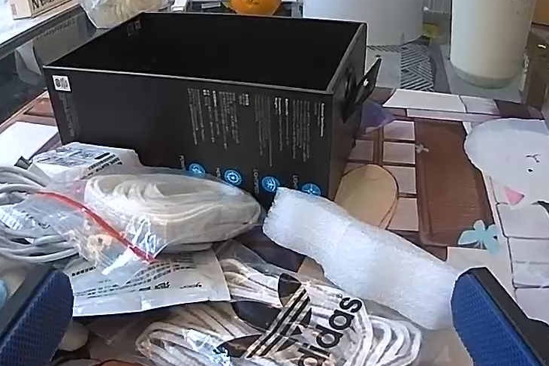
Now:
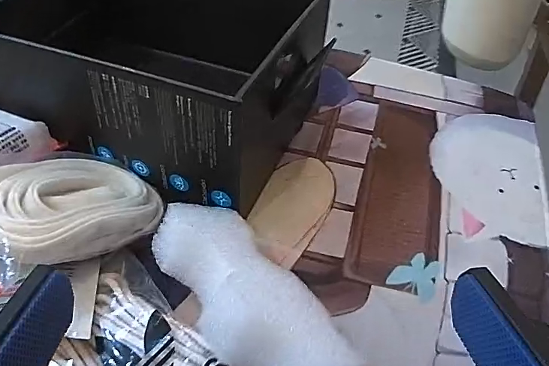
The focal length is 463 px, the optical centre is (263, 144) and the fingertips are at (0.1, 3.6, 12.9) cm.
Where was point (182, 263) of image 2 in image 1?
[298, 230]
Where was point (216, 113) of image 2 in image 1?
[311, 108]
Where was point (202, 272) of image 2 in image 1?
[318, 234]
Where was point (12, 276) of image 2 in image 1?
[160, 243]
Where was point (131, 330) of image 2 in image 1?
[263, 292]
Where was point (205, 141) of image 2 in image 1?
[299, 136]
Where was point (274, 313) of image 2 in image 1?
[392, 249]
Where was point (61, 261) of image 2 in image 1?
[191, 241]
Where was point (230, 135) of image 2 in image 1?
[323, 126]
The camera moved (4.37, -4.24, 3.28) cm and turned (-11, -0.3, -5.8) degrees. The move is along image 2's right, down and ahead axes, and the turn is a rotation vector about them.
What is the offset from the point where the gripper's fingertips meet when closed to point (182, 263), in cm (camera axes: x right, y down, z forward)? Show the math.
In image 1: (298, 230)
Lens distortion: small
Corrected for the turn = (298, 230) rotated by (11, 0.3, 5.8) degrees = (296, 143)
Shift in y = 143 − 263 = -120 px
Pixels from centre = 143 − 144 = -1 px
Depth = (focal length × move down − pixels from centre × move ahead) / shift = (463 × (-4.24) − (-1) × 3.28) / (-120) = (-1963.12 − (-3.28)) / (-120) = -1959.84 / (-120) = 16.3 cm
Right of the camera ≈ -3.0 cm
Down from the camera ≈ 4.3 cm
Offset = (right, down, depth) − fingertips = (-3.0, 4.3, 16.3) − (0.1, 3.6, 12.9) = (-3.1, 0.7, 3.4) cm
Between the fingers? no
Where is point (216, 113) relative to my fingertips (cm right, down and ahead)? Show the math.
In image 1: (311, 108)
Lens distortion: small
Corrected for the turn = (311, 108) rotated by (11, 0.3, 5.8) degrees = (323, 22)
Shift in x = 323 − 216 = 107 px
Pixels from centre = 323 − 263 = 60 px
Depth = (focal length × move right − pixels from centre × move ahead) / shift = (463 × 4.37 − 60 × 3.28) / 107 = (2023.31 − 196.8) / 107 = 1826.51 / 107 = 17.1 cm
Right of the camera = (x − centre x) × depth / focal length = (216 − 263) × 17.1 / 463 = -1.7 cm
Down from the camera = (y − centre y) × depth / focal length = (113 − 144) × 17.1 / 463 = -1.1 cm
Offset = (right, down, depth) − fingertips = (-1.7, -1.1, 17.1) − (0.1, 3.6, 12.9) = (-1.8, -4.7, 4.2) cm
Between the fingers? no
